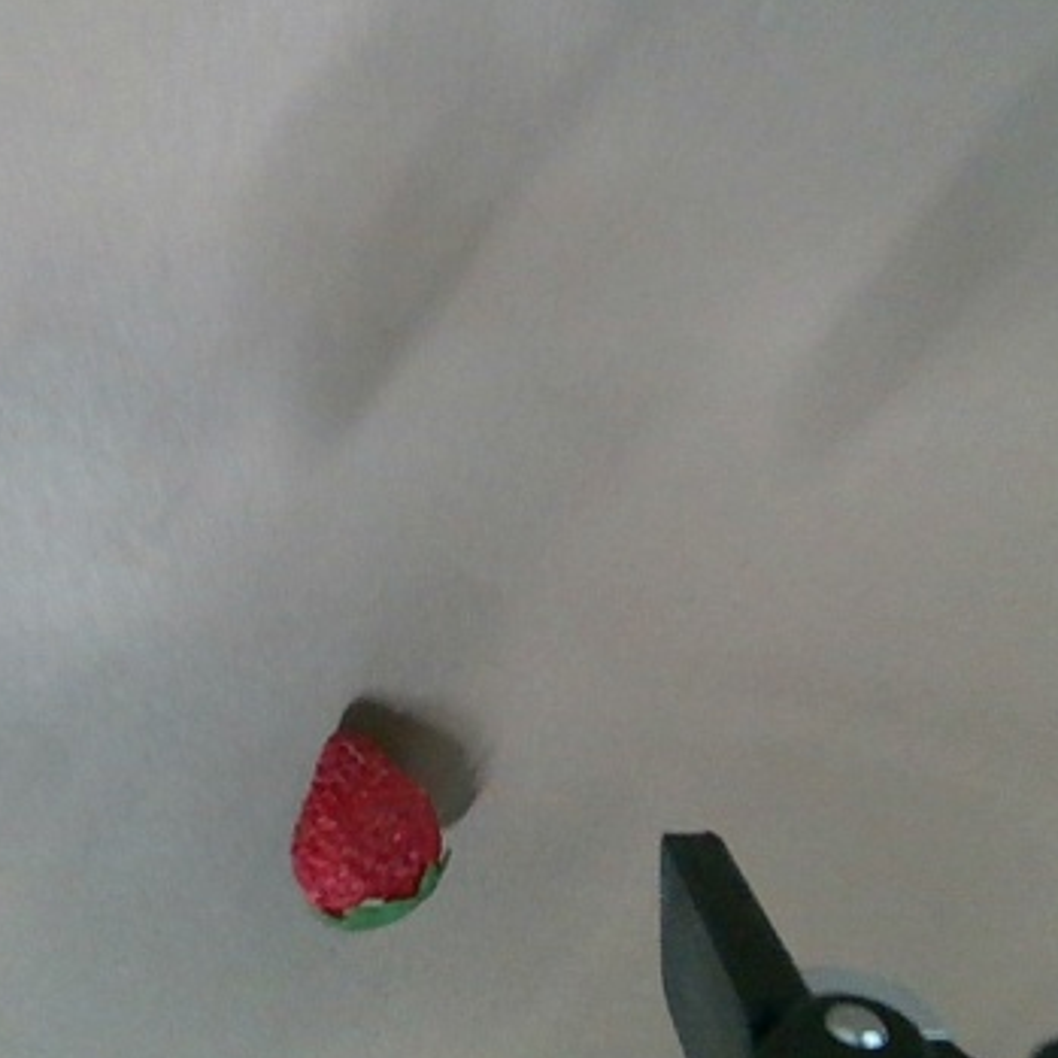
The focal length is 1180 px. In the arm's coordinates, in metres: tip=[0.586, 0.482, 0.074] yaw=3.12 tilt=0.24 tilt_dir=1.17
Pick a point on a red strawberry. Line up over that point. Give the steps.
Red strawberry: pixel (371, 856)
Spot straight below the gripper: (370, 601)
Error right in the picture ≈ 0.003 m
Error up in the picture ≈ -0.039 m
Picture right, in the arm's axes = (cos(yaw), sin(yaw)) = (cos(3.12), sin(3.12)) = (-1.000, 0.022)
Picture up, in the arm's axes = (-sin(yaw), cos(yaw)) = (-0.022, -1.000)
Move = error right × picture right + error up × picture up = 0.003 × (-1.000, 0.022) + (-0.039) × (-0.022, -1.000) = (-0.002, 0.039) m
Goal = tip + move = (0.586, 0.482) + (-0.002, 0.039) = (0.584, 0.521) m
Distance to move = √((-0.002)² + 0.039²) = 0.039 m
Lined up before moving (within 0.02 m)? 0.039 ≥ 0.02, so no
